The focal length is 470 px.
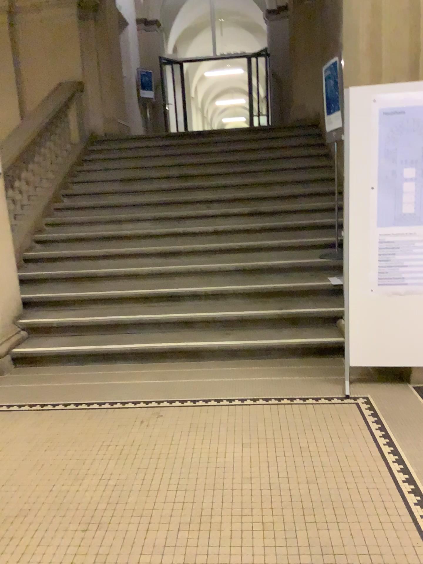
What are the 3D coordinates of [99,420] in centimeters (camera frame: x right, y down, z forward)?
(-69, 90, 291)

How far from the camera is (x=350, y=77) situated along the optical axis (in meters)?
3.30

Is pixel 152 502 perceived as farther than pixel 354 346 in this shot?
No

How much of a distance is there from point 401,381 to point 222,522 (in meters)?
1.79

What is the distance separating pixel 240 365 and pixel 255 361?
0.15m

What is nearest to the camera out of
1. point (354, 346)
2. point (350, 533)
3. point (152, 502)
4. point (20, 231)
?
point (350, 533)

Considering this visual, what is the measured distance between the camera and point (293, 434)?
104 inches

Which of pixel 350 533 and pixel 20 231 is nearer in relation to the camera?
pixel 350 533

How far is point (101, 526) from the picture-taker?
2.02m

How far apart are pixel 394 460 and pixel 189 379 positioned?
1570 millimetres

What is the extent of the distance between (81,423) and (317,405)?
57.8 inches

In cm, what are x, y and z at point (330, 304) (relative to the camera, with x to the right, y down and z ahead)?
(106, 25, 417)

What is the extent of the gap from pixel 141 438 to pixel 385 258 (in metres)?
1.89

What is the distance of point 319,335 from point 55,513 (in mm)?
2395

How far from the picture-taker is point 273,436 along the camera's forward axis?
104 inches

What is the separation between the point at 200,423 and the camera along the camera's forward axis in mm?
2838

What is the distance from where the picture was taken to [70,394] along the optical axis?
3328 millimetres

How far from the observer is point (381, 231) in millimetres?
3000

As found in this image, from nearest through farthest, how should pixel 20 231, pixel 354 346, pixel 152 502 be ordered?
pixel 152 502, pixel 354 346, pixel 20 231

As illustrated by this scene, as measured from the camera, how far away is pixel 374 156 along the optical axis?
2926mm

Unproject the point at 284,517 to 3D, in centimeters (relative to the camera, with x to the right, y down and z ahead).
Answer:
(32, 104, 201)

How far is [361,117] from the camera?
291 centimetres
